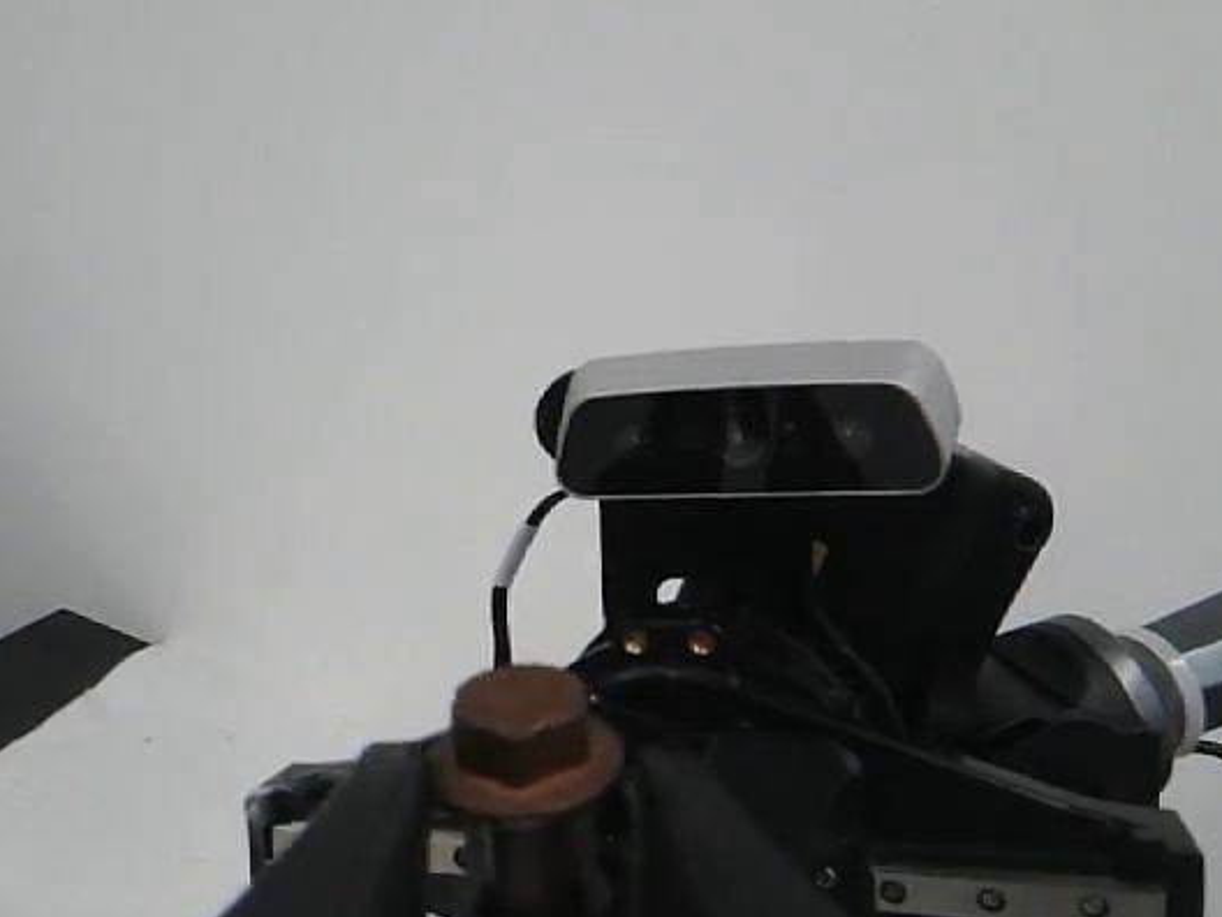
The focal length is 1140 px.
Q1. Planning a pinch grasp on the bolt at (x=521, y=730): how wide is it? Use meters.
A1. I'd put it at 0.013 m.

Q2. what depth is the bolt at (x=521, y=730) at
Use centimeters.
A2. I'd say 11.2 cm.

